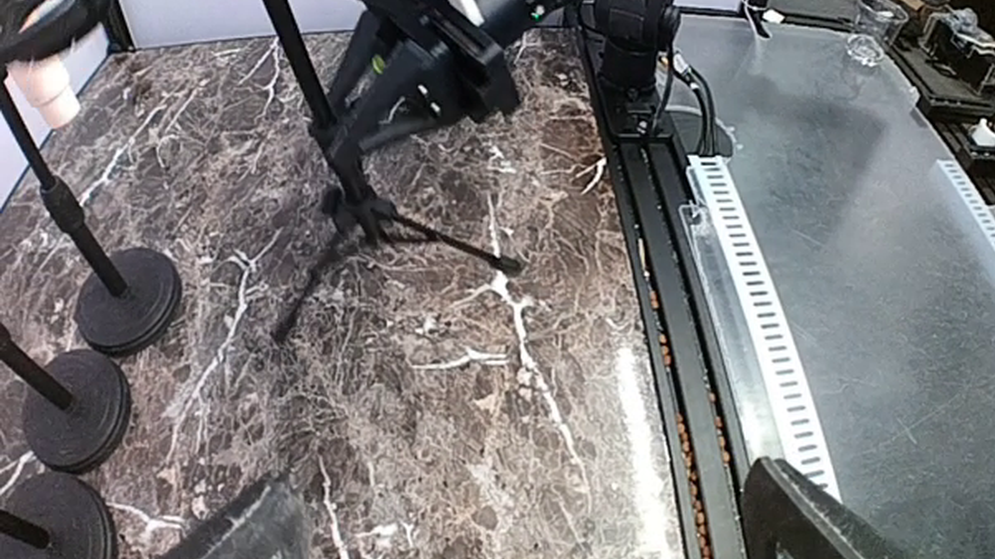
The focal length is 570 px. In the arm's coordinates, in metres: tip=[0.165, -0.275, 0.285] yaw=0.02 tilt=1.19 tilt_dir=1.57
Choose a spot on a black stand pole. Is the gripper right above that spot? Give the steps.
Black stand pole: pixel (78, 406)
Going straight down, the gripper lands: below the picture
Offset right in the picture ≈ -0.333 m
Offset up in the picture ≈ 0.094 m
Picture right, in the arm's axes = (cos(yaw), sin(yaw)) = (cos(0.02), sin(0.02)) = (1.000, 0.020)
Picture up, in the arm's axes = (-sin(yaw), cos(yaw)) = (-0.020, 1.000)
Move = offset right × picture right + offset up × picture up = -0.333 × (1.000, 0.020) + 0.094 × (-0.020, 1.000) = (-0.335, 0.087) m
Goal = tip + move = (0.165, -0.275) + (-0.335, 0.087) = (-0.170, -0.188) m
Length of the move = √((-0.335)² + 0.087²) = 0.346 m
Lined up (within 0.02 m)? 0.346 ≥ 0.02, so no
